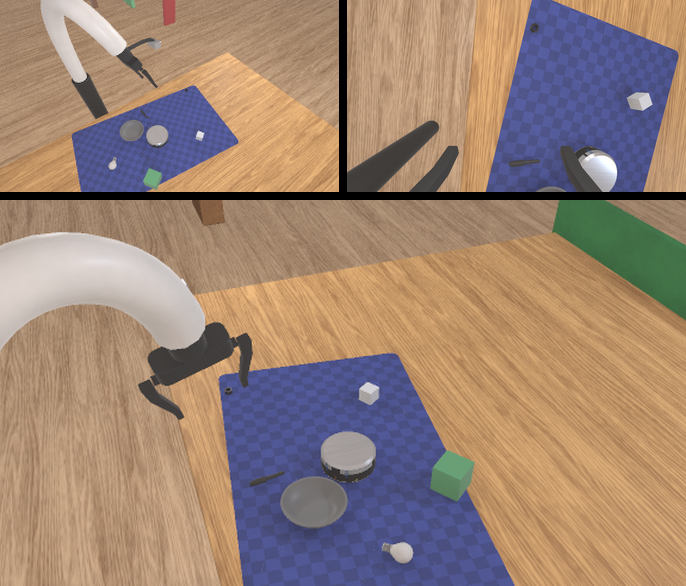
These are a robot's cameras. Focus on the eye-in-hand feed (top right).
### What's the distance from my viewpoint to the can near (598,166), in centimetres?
26.3 centimetres from the camera.

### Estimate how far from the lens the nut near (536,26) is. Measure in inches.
Depth: 10.0 inches.

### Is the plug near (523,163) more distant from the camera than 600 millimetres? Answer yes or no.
No

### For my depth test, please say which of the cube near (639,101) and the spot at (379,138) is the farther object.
The spot at (379,138) is the more distant one.

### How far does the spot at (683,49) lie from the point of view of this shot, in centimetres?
The spot at (683,49) sits about 33.1 centimetres away.

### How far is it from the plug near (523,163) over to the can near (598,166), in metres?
approx 0.131 metres

